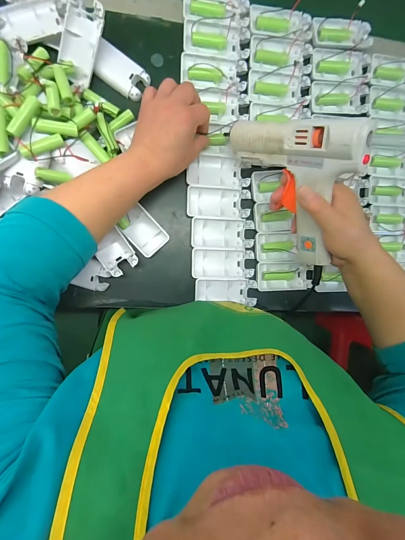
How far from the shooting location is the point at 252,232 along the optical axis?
43.1cm

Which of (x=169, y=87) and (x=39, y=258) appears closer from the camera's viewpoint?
(x=39, y=258)

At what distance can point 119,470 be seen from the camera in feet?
0.625

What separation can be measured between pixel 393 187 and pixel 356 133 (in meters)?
0.272

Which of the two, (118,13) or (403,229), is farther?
(403,229)

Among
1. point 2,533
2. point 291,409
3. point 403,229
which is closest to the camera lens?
point 2,533

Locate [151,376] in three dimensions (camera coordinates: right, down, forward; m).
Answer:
(-0.047, 0.097, 0.255)

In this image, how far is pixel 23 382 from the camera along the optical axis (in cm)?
22.1

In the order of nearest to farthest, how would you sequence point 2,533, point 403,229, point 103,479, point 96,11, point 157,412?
1. point 2,533
2. point 103,479
3. point 157,412
4. point 96,11
5. point 403,229

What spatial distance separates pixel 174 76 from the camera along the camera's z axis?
1.309 feet

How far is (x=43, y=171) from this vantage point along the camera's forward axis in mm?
341

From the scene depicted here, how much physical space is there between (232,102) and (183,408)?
411 millimetres

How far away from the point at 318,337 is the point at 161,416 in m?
1.049

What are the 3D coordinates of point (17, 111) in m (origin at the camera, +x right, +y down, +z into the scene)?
(-0.212, -0.181, 0.320)

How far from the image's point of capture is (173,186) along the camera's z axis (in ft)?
1.345

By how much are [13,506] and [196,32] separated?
0.531m

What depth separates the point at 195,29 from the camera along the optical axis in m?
0.392

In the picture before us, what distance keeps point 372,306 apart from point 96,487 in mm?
334

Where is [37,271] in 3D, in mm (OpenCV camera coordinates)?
(-158, 1, 268)

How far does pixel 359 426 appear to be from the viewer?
0.800ft

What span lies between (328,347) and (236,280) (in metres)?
0.878

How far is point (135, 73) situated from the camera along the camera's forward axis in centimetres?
38.0

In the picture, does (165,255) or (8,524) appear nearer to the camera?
(8,524)
